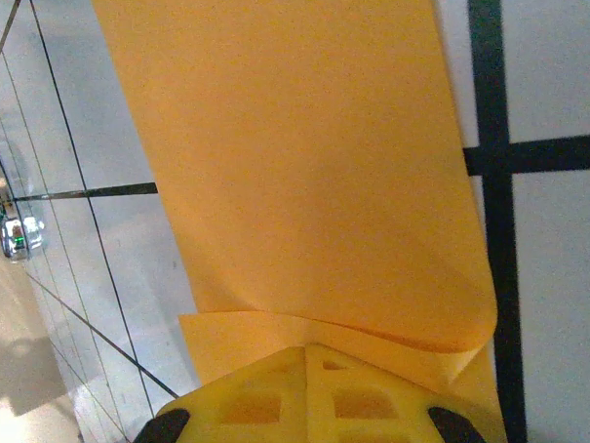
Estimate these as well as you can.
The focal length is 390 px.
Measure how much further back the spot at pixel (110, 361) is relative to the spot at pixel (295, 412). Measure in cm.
20.9 centimeters
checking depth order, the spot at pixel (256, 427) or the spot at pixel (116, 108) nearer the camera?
the spot at pixel (256, 427)
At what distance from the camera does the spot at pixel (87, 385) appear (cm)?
39.7 centimeters
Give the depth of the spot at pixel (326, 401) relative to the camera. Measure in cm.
6.5 centimeters
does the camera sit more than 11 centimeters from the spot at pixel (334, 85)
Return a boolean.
false
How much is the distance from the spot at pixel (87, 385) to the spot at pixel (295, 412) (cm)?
42.3 centimeters
